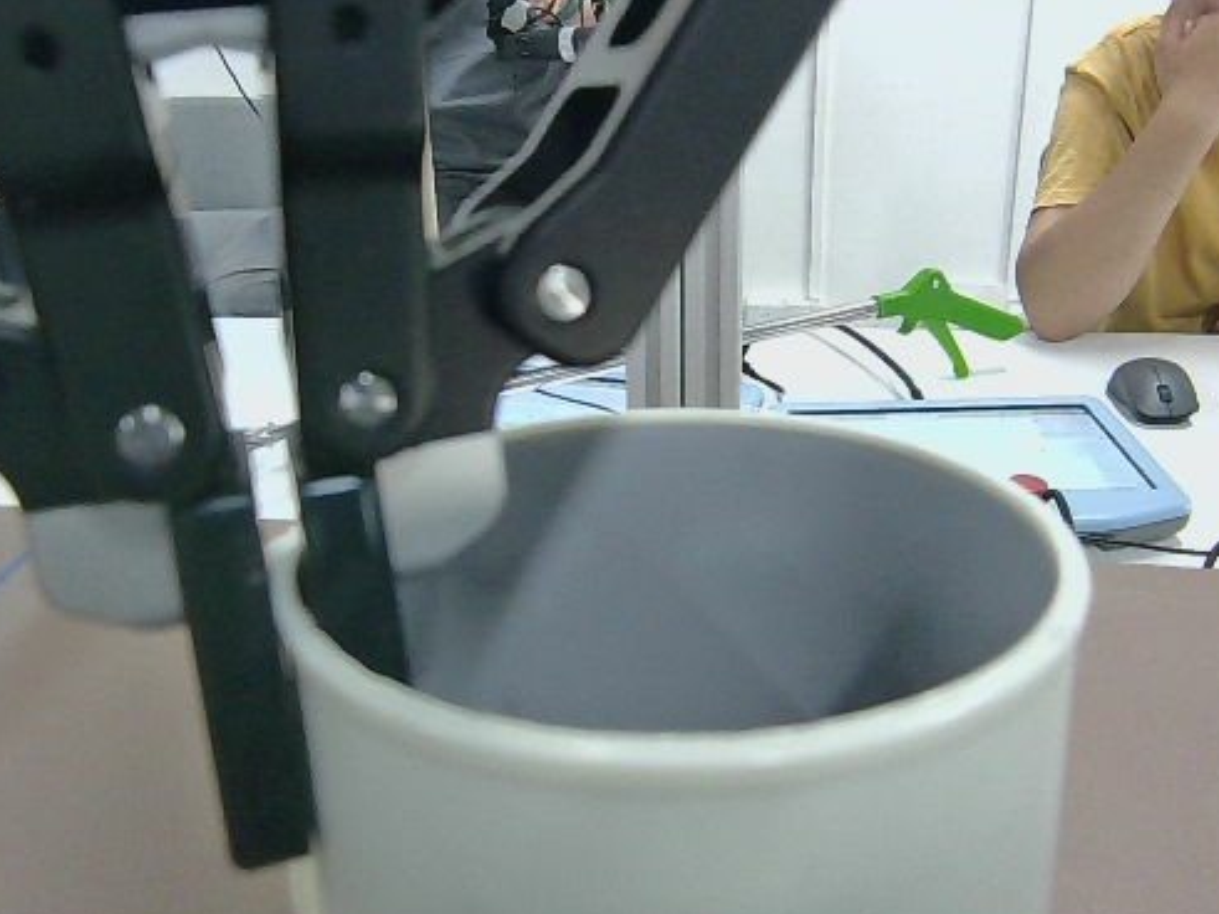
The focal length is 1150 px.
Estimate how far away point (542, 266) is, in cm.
9.9
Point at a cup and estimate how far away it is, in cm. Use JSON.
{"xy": [738, 694], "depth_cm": 14.6}
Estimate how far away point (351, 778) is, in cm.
9.6
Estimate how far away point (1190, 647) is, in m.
0.57
